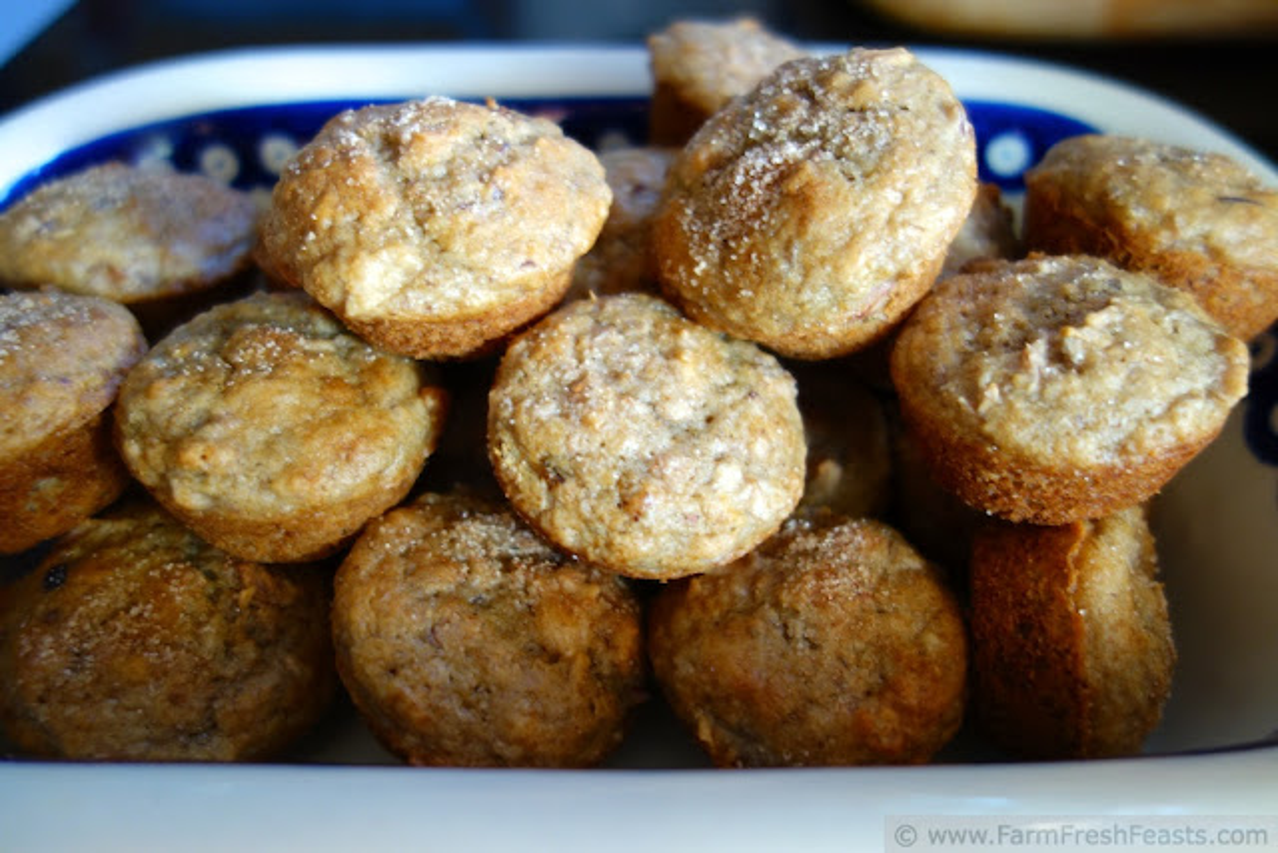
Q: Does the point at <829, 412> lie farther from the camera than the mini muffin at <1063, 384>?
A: Yes
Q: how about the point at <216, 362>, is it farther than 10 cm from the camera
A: Yes
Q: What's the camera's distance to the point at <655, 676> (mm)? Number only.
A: 197
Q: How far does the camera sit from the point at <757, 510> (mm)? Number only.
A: 180
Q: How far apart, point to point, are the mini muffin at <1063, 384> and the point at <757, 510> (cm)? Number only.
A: 4.6
